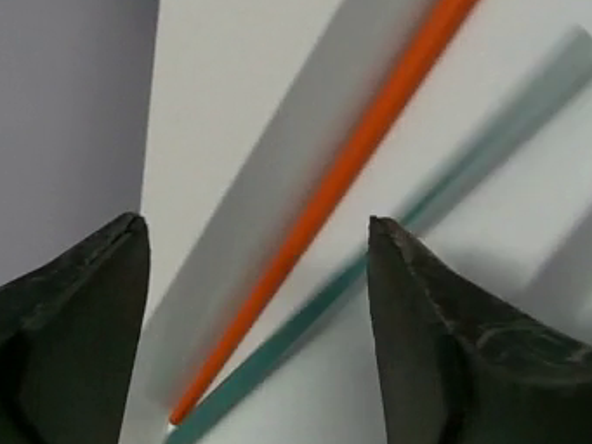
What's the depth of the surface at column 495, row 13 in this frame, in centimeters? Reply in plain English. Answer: Measured from the camera, the surface at column 495, row 13 is 17.1 centimeters away.
